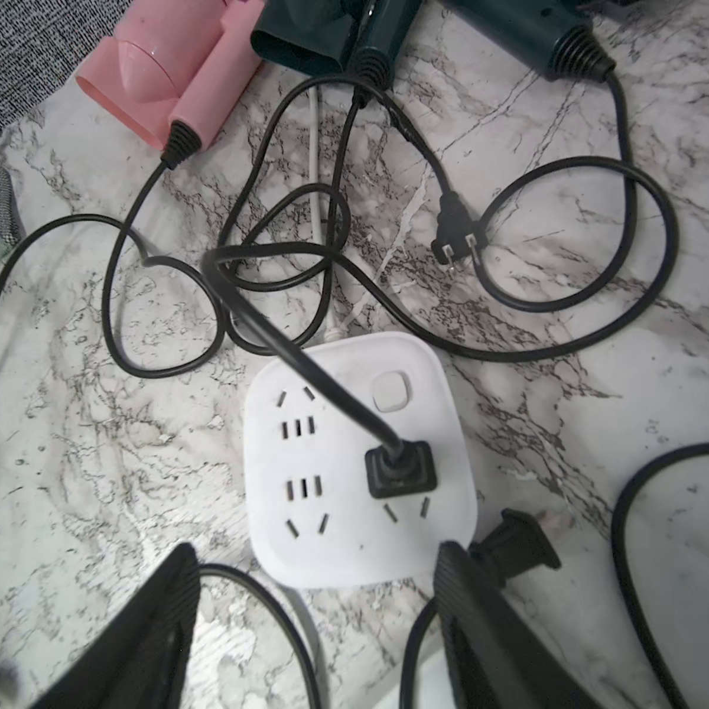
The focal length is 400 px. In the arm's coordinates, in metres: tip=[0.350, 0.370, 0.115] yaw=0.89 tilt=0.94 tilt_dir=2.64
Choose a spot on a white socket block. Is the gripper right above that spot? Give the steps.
White socket block: at (331, 537)
Going straight down, the gripper lands at: (361, 564)
Gap right in the image ≈ -0.013 m
Gap up in the image ≈ 0.009 m
Image right, in the arm's axes = (cos(yaw), sin(yaw)) = (cos(0.89), sin(0.89)) = (0.629, 0.777)
Image up, in the arm's axes = (-sin(yaw), cos(yaw)) = (-0.777, 0.629)
Move = gap right × image right + gap up × image up = -0.013 × (0.629, 0.777) + 0.009 × (-0.777, 0.629) = (-0.015, -0.004) m
Goal = tip + move = (0.350, 0.370) + (-0.015, -0.004) = (0.335, 0.366) m
Length of the move = √((-0.015)² + (-0.004)²) = 0.016 m
Lined up (within 0.02 m)? 0.016 < 0.02, so yes
